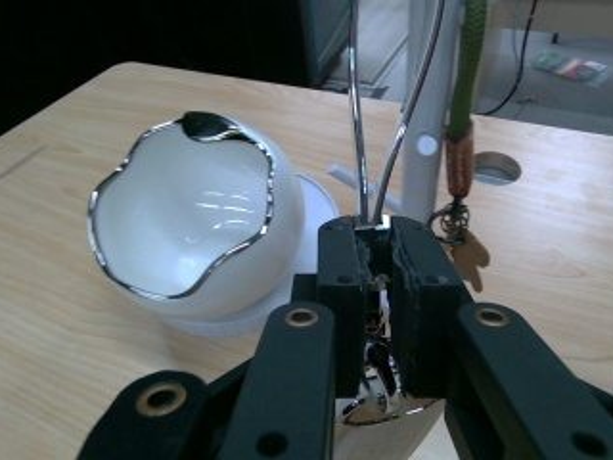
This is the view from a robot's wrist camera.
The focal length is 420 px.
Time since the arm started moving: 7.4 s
Please report the distance between the lens and the spot at (257, 311). Report lengths in centimetres.
28.6 cm
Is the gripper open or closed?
The gripper is closed, or nearly so, with its jaws close together.
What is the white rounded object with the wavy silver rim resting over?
It is resting over a round white base on the wooden table.
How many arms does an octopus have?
Eight arms
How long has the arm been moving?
7.4 seconds
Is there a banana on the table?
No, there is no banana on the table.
Depth check: which is nearer the camera, the small tan charm near (466, 257) or the spot at (590, 242)?
The small tan charm near (466, 257)
